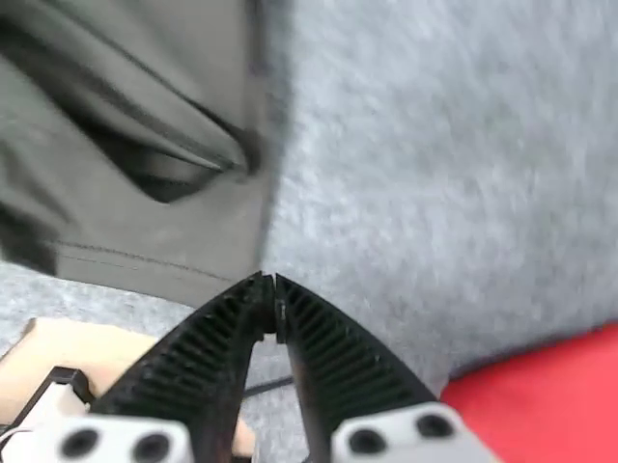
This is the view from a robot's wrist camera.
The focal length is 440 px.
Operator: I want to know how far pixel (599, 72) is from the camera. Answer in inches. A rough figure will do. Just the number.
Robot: 6
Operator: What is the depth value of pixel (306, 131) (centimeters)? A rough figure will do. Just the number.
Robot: 16
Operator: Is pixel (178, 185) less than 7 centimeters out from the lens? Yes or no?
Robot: no
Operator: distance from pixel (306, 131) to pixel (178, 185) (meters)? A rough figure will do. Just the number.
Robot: 0.06
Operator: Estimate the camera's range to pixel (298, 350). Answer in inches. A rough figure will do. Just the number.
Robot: 4
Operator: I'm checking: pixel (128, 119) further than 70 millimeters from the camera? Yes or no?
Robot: yes
